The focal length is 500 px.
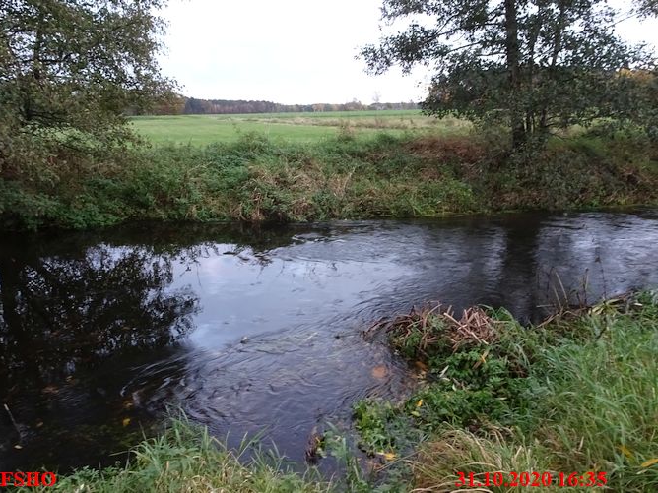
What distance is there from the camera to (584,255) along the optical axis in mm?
11380

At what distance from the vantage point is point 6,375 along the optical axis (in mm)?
6549

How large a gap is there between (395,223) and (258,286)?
22.0ft

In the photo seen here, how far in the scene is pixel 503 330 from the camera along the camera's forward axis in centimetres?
657

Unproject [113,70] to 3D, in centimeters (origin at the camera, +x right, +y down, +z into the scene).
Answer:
(-550, -450, 1268)

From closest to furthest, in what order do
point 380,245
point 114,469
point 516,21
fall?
point 114,469 < point 380,245 < point 516,21

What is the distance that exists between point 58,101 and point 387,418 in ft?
32.6

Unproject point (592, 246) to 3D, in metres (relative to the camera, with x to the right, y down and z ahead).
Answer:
(6.30, 0.00, 12.12)

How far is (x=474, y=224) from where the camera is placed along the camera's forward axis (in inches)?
597

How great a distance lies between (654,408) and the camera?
382 centimetres

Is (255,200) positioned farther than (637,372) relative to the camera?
Yes

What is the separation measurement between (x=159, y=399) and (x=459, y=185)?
1389 cm

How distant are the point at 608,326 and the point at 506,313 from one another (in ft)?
4.69

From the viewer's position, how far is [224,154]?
1897cm

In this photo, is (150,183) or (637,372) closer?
(637,372)

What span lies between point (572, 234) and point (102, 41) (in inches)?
503

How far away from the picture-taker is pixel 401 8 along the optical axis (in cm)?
1674

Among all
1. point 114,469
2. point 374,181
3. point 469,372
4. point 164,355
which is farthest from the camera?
point 374,181

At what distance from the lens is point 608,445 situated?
143 inches

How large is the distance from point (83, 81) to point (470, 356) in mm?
10817

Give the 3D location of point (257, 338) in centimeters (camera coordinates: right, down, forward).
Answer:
(-108, 138, 754)

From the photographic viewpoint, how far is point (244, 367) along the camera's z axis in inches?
260
